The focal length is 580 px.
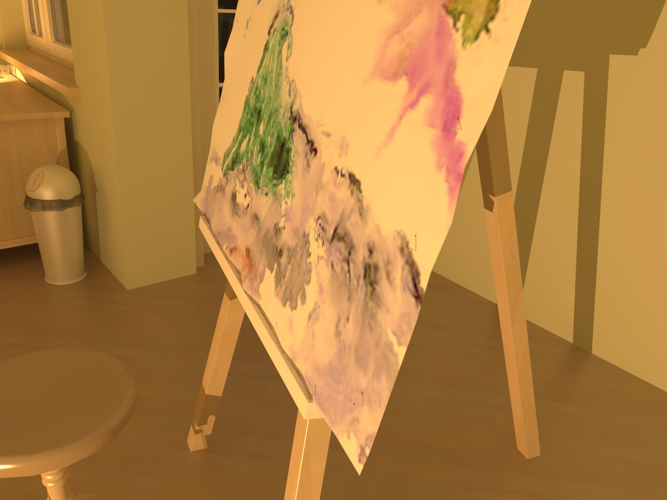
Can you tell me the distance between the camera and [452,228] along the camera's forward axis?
9.43ft

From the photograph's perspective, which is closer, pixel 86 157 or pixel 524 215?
pixel 524 215

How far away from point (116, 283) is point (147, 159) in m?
0.62

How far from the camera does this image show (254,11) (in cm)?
133

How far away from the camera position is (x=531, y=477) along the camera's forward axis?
175cm

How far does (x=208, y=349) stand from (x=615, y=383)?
1.57 m

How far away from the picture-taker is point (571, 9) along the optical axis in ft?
7.16

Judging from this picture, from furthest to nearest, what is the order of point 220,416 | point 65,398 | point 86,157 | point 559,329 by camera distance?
point 86,157, point 559,329, point 220,416, point 65,398

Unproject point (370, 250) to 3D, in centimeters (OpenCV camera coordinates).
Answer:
(5, 0, 77)

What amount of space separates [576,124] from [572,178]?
210mm

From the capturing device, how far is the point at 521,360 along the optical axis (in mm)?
1610

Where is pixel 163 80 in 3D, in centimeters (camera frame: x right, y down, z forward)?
(-71, -70, 239)

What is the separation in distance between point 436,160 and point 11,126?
2.52 metres

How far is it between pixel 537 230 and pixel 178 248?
163 cm

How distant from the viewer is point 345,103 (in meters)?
0.88

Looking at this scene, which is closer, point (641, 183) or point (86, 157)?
point (641, 183)

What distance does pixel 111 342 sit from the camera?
2.25 m

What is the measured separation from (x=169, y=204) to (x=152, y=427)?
111 cm

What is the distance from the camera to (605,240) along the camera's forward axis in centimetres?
226

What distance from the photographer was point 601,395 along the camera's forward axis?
2.15m

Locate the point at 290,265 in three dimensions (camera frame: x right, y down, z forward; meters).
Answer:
(-0.07, 0.03, 1.00)

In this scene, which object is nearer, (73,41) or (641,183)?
(641,183)

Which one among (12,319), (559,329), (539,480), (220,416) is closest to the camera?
(539,480)
